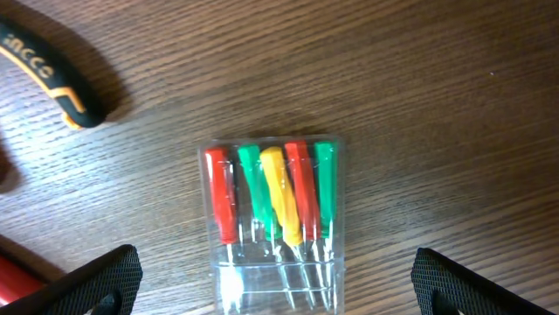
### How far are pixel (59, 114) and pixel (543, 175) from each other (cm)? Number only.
27.2

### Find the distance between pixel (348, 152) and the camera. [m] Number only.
0.157

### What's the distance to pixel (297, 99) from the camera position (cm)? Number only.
15.2

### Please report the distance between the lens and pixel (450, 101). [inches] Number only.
6.0

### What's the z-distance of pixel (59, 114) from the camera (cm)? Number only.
15.3

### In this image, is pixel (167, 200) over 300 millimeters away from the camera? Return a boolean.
False

